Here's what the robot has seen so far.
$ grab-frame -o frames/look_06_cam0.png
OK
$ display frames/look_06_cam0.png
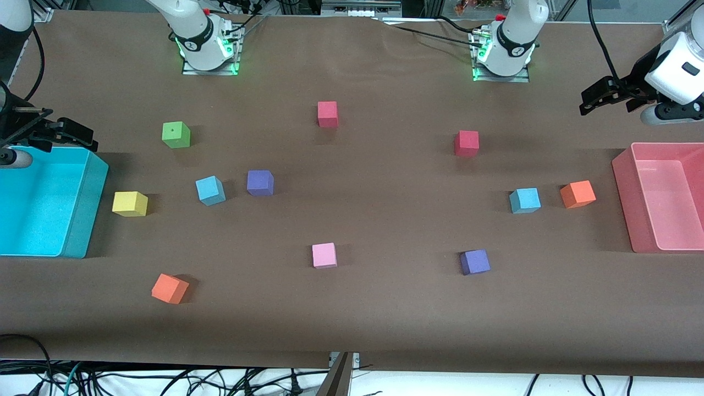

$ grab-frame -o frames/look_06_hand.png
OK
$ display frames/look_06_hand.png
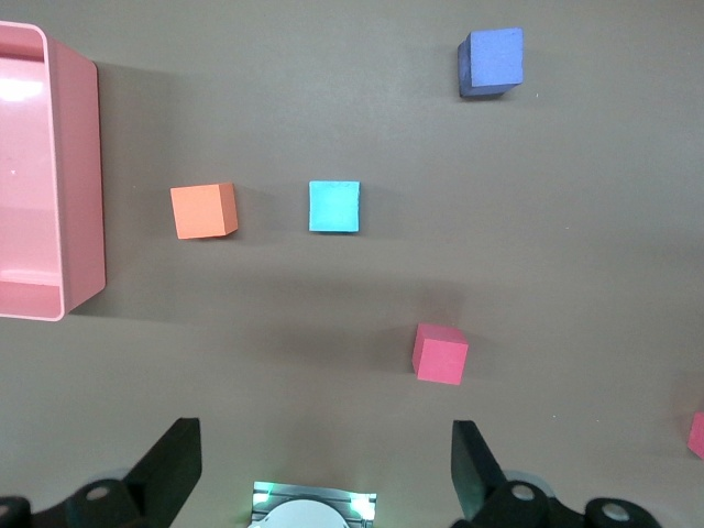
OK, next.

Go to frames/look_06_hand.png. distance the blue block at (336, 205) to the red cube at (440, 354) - 236 millimetres
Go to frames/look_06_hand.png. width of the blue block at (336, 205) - 60 millimetres
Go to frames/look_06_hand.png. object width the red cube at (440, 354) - 74 millimetres
